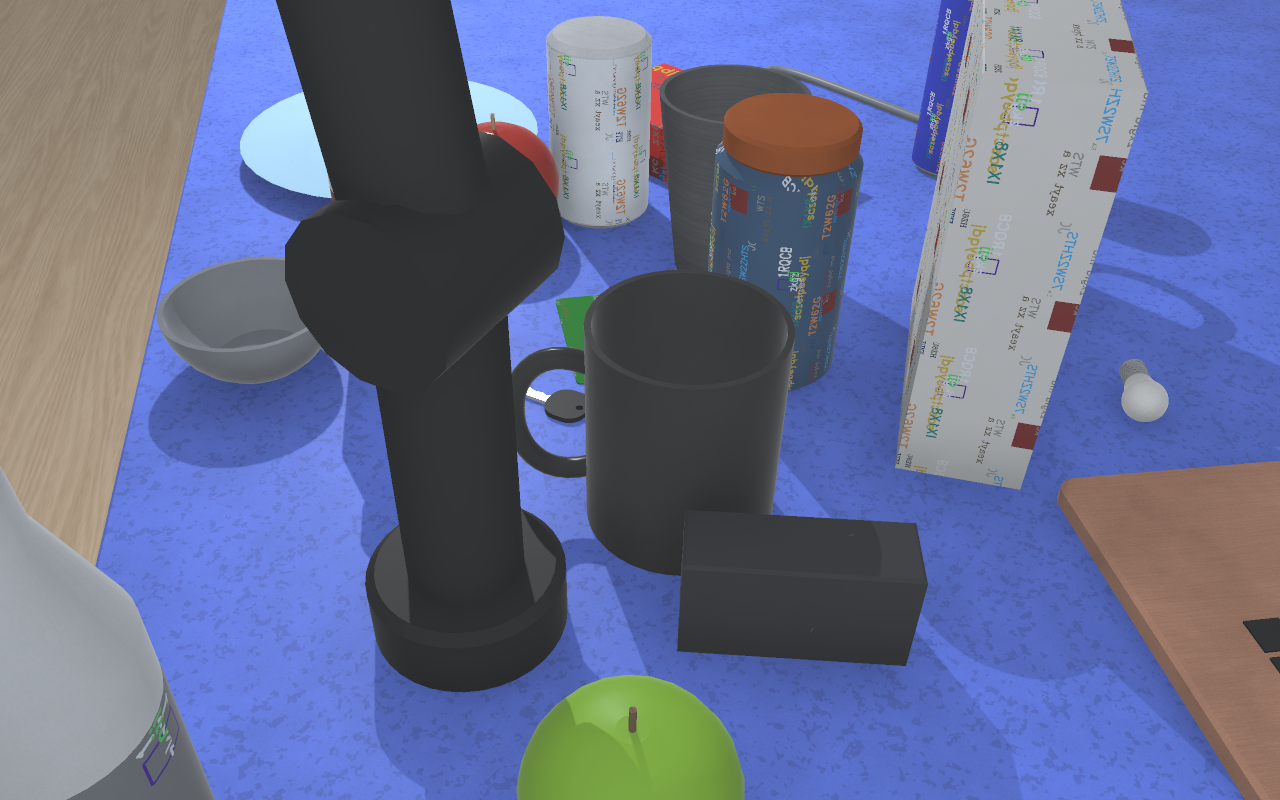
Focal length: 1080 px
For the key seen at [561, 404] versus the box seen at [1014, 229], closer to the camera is the box.
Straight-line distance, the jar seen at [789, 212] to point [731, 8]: 63.7 cm.
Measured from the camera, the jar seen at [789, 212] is 51.4 cm away.
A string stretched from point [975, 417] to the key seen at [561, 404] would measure 20.9 cm.
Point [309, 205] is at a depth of 74.3 cm.
